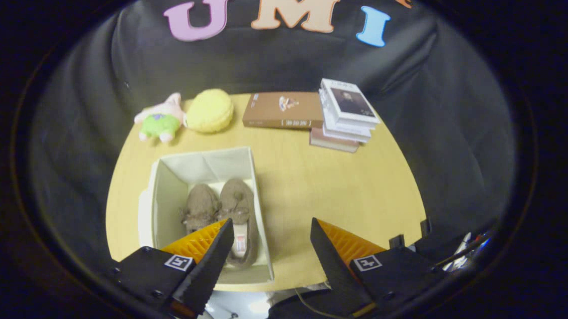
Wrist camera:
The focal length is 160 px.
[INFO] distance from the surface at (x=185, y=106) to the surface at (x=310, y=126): 56 cm
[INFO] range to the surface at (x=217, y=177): 38 cm
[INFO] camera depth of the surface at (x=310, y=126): 52 cm
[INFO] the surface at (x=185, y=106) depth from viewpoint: 61 cm
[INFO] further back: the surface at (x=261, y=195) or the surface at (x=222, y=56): the surface at (x=222, y=56)
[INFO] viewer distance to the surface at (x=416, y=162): 83 cm
